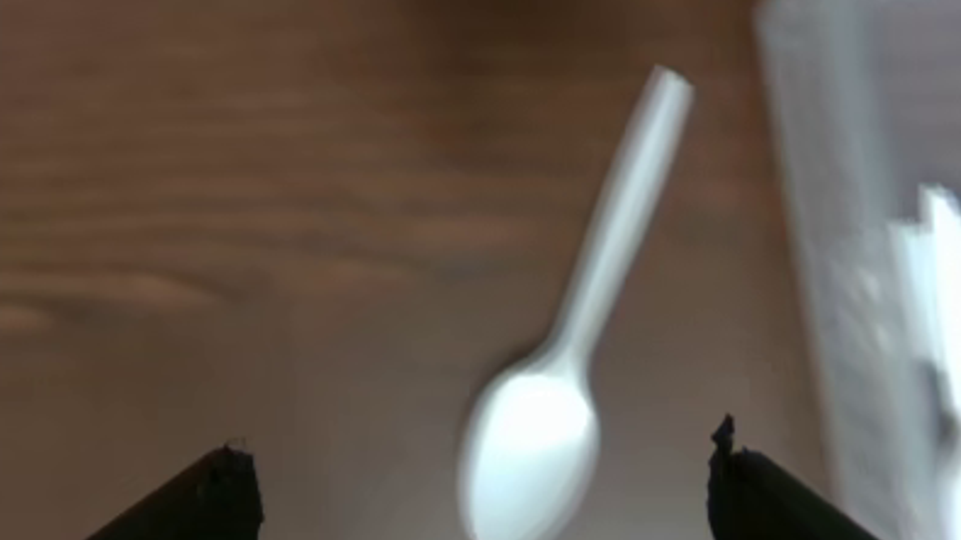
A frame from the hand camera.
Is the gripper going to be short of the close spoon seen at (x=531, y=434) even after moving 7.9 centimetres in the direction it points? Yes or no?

Yes.

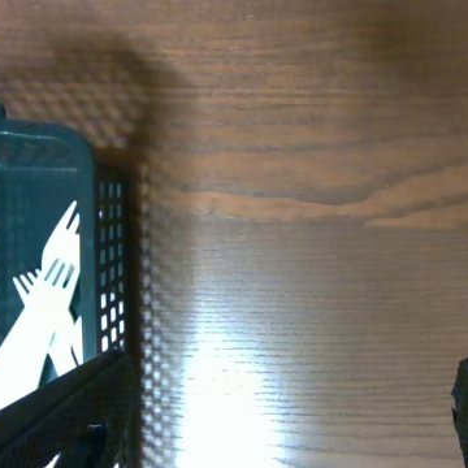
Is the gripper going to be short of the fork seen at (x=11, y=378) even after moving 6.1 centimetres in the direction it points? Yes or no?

Yes.

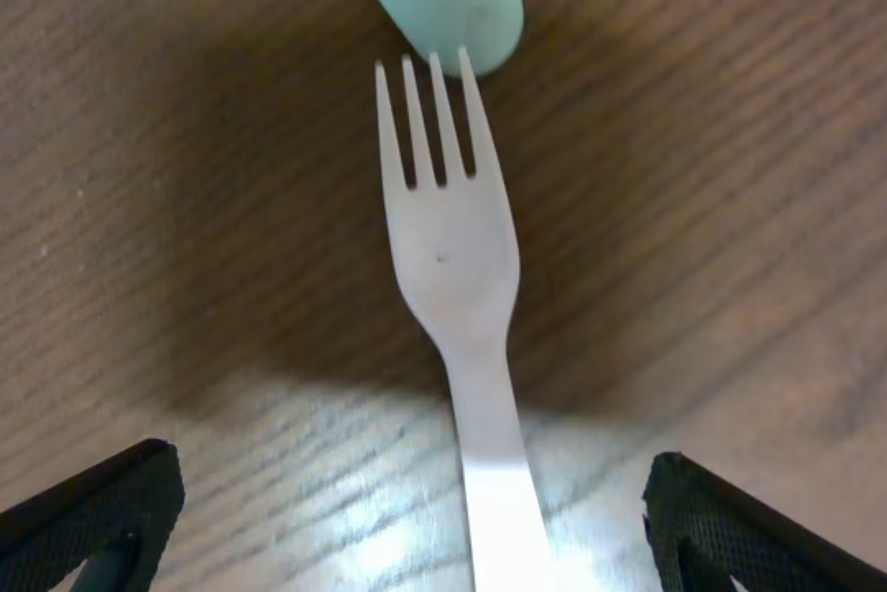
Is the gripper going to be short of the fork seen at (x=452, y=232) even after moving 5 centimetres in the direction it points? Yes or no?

No.

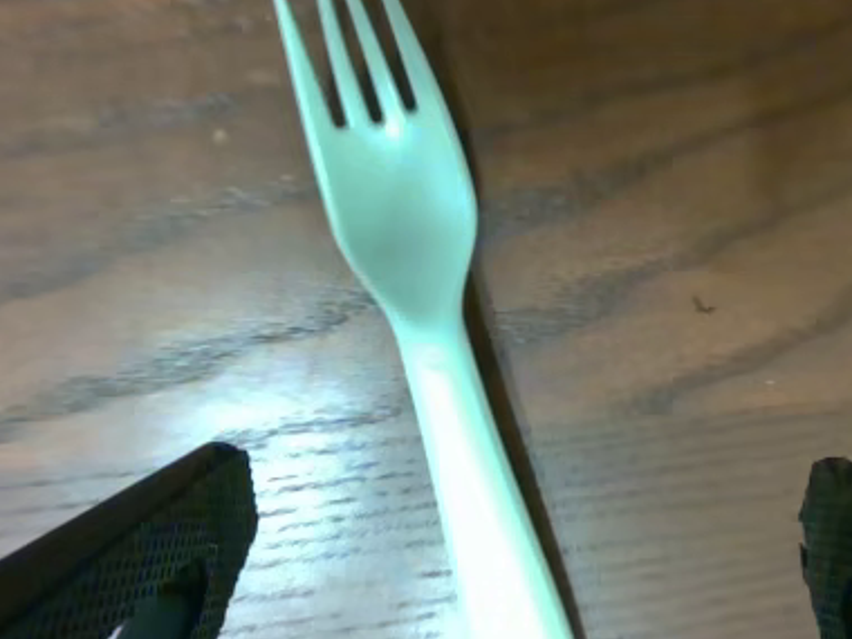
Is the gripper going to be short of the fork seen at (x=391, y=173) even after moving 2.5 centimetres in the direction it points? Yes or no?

Yes.

